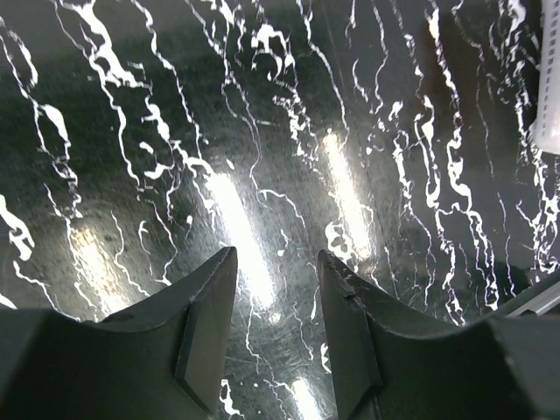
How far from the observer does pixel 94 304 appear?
27.2 cm

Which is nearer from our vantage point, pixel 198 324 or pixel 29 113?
pixel 198 324

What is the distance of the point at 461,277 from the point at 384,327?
0.41m

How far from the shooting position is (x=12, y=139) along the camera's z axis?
24.1cm

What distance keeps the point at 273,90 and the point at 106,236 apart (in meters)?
0.19

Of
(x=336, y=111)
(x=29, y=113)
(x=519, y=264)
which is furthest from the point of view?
(x=519, y=264)

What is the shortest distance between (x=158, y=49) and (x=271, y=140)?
0.383ft

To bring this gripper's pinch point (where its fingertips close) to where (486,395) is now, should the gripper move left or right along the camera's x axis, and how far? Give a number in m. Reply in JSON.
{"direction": "right", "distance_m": 0.022}

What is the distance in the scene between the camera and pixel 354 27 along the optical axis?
12.83 inches

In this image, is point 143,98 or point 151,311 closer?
point 151,311

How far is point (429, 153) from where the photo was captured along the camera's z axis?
37.4 centimetres

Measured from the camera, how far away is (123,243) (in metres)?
0.28

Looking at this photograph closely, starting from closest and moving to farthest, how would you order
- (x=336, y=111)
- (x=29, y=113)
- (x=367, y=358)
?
(x=367, y=358) < (x=29, y=113) < (x=336, y=111)

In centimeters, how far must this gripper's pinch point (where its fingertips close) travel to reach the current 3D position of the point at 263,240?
16.9

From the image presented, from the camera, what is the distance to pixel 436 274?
0.40m

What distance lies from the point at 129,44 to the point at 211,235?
165 millimetres

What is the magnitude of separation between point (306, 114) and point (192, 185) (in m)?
0.12

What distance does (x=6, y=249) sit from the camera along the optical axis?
0.812 feet

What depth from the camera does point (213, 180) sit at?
0.29 meters

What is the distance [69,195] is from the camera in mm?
258

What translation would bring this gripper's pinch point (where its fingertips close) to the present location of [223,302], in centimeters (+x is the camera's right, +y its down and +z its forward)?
(-1.7, 1.0, -3.6)

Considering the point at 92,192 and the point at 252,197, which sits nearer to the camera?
the point at 92,192

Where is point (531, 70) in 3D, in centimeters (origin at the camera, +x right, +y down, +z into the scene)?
(30.9, -17.6, 41.6)

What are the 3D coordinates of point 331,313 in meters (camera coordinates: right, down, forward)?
(0.016, 0.032, 0.107)

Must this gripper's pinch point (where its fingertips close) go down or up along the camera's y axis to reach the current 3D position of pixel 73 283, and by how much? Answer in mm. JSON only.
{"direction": "down", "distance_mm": 36}

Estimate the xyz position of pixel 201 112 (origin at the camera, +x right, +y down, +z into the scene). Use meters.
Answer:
(-0.067, -0.084, 0.285)

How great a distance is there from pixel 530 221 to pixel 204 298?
503mm
